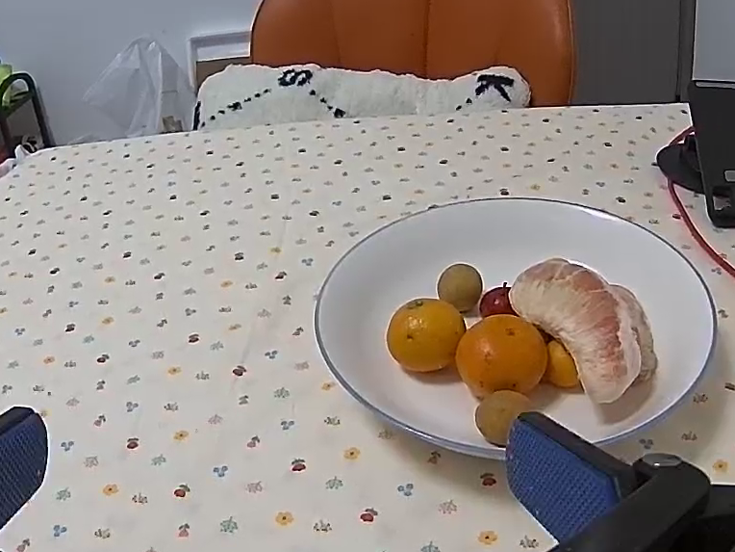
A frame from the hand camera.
In image terms, the vertical direction the small yellow fruit near (425, 330) must move to reach the white plate near (494, 235) is up.
the way the white plate near (494, 235) has to move sideways to be horizontally centred in the shot: left.
